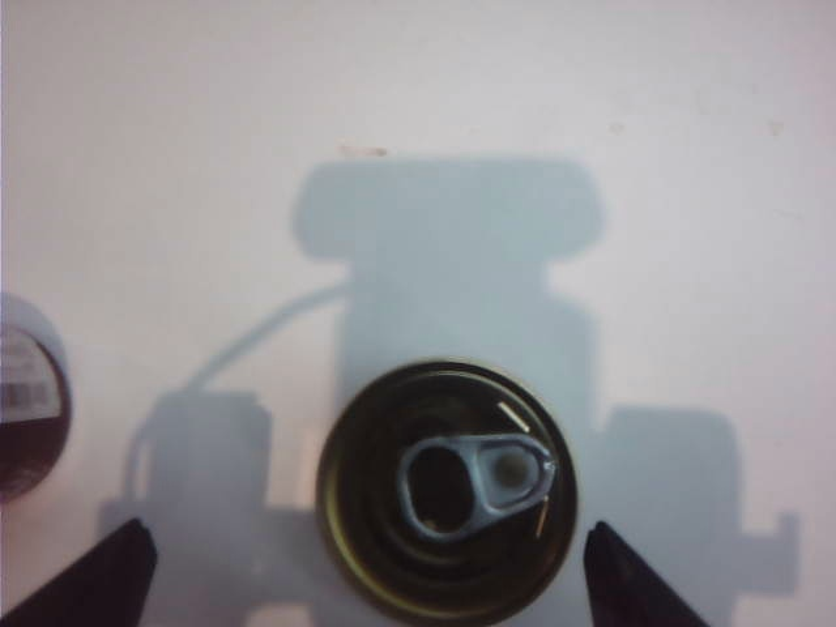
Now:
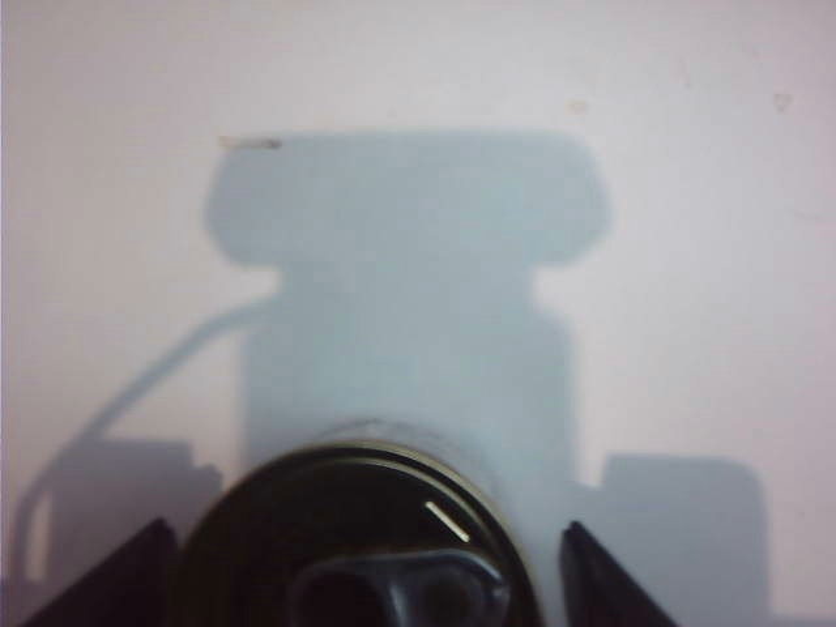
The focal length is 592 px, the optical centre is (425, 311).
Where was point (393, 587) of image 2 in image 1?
[475, 458]
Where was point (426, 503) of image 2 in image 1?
[498, 403]
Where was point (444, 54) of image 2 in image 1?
[510, 84]
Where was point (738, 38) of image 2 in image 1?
[742, 74]
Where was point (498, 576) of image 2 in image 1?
[548, 454]
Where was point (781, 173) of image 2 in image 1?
[773, 180]
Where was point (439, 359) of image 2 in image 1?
[500, 318]
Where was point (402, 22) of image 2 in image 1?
[479, 60]
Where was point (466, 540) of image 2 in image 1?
[527, 430]
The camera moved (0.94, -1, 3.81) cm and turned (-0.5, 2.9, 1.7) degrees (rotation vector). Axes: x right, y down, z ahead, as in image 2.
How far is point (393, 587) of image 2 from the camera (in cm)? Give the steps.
Same point in image 1: (475, 458)
Lens distortion: small
Without the rotation = (475, 458) rotated by (0.5, -2.9, -1.7) degrees = (449, 451)
Shift in y = 451 - 587 = -136 px
Pixels from centre = 451 - 311 = 140 px
Depth = (focal length * move down - pixels from centre * move ahead) / shift = (592 * (-1) - 140 * 3.81) / (-136) = (-592 - 533.4) / (-136) = -1125.4 / (-136) = 8.3 cm
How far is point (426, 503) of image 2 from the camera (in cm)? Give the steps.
Same point in image 1: (498, 403)
Lens distortion: small
Without the rotation = (498, 403) rotated by (0.5, -2.9, -1.7) degrees = (470, 396)
Shift in y = 396 - 503 = -107 px
Pixels from centre = 396 - 311 = 85 px
Depth = (focal length * move down - pixels from centre * move ahead) / shift = (592 * (-1) - 85 * 3.81) / (-107) = (-592 - 323.85) / (-107) = -915.85 / (-107) = 8.6 cm
